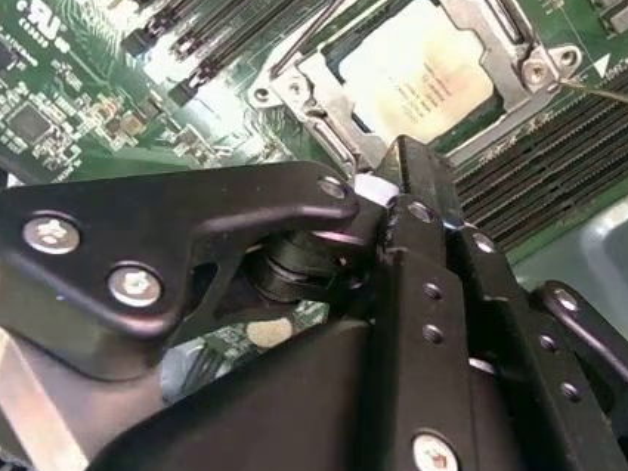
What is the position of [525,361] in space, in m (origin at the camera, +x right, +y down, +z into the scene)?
(0.032, 0.019, 0.086)

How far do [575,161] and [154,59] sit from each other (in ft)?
0.52

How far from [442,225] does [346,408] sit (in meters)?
0.06

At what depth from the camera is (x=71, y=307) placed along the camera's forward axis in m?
0.07

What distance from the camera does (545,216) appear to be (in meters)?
0.23

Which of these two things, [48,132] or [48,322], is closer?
[48,322]

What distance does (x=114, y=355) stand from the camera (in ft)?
0.23

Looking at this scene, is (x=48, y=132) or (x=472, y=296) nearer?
(x=472, y=296)

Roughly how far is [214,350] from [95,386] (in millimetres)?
224

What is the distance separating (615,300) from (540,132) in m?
0.07

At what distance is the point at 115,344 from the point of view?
0.07 meters

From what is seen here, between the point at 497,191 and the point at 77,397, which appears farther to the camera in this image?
the point at 497,191

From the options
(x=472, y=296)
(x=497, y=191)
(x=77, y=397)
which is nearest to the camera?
(x=77, y=397)

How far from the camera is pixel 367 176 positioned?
0.449ft

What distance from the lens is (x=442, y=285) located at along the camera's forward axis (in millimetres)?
95

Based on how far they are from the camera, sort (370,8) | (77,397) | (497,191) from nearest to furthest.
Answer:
1. (77,397)
2. (370,8)
3. (497,191)

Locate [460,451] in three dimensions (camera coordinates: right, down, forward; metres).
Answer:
(0.016, 0.024, 0.065)

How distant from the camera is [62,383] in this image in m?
0.07

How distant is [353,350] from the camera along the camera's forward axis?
8.3 centimetres

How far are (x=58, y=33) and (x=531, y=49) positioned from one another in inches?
6.47

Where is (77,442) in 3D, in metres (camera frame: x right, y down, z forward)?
(-0.025, 0.022, 0.065)

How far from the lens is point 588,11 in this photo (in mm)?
190

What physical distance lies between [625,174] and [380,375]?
18.7 cm
